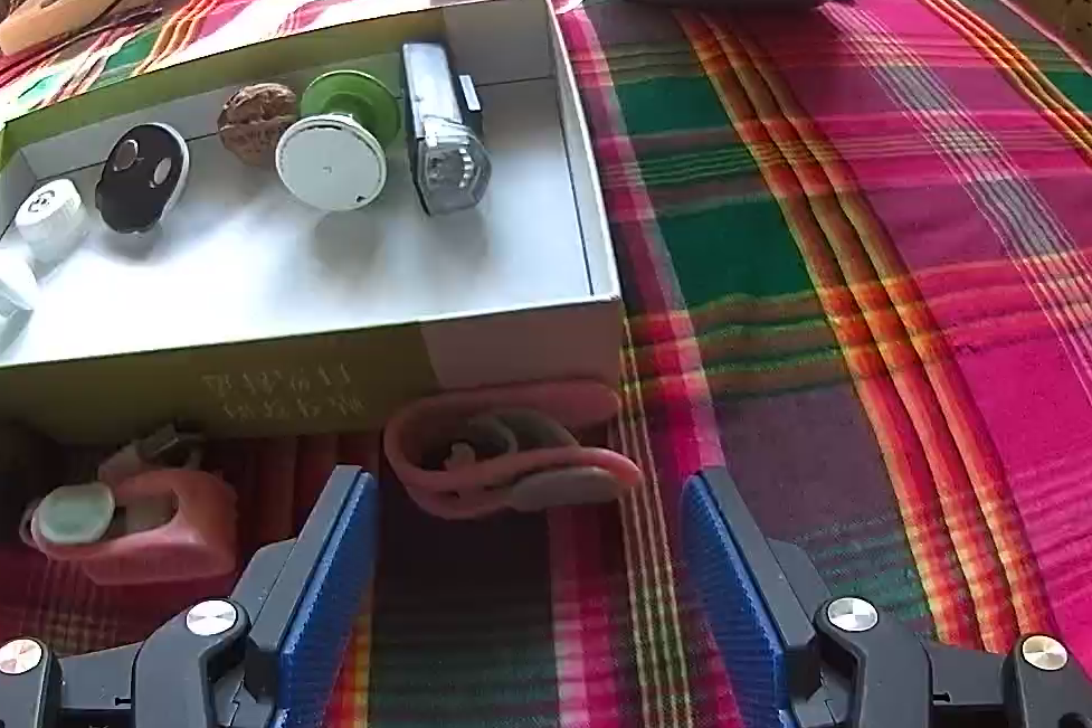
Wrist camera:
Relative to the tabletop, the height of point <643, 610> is 0.0 inches.
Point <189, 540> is 0.7 inches above the tabletop.
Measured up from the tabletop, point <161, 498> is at 0.7 inches.
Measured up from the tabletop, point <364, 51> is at 1.0 inches.
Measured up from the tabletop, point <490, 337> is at 1.3 inches.
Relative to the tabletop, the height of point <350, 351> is 1.3 inches.
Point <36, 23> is 0.6 inches above the tabletop.
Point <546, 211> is 0.0 inches above the tabletop.
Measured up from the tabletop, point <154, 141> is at 1.0 inches.
